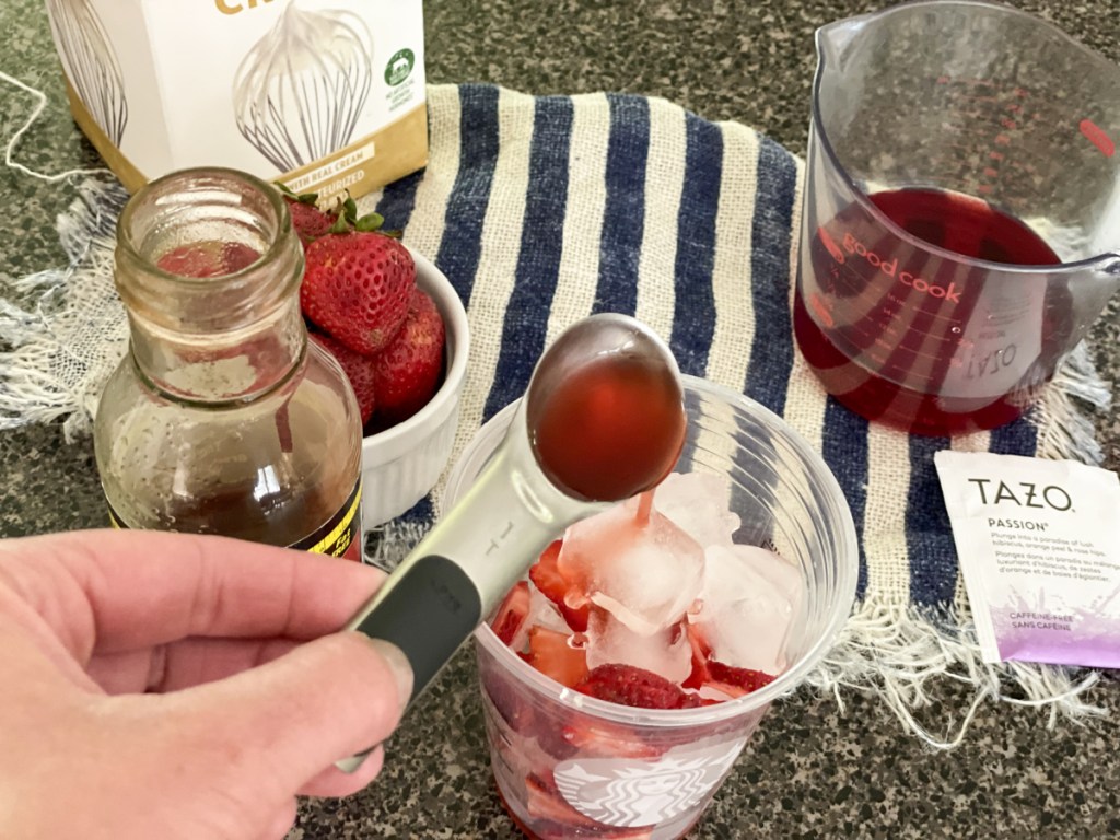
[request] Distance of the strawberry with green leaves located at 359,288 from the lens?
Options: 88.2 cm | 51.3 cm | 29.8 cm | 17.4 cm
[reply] 51.3 cm
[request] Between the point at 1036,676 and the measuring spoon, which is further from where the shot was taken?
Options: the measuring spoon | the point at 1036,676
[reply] the point at 1036,676
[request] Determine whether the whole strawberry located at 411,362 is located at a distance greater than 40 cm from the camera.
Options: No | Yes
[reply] Yes
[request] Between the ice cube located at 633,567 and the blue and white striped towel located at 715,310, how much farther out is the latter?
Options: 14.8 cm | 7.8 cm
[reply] 14.8 cm
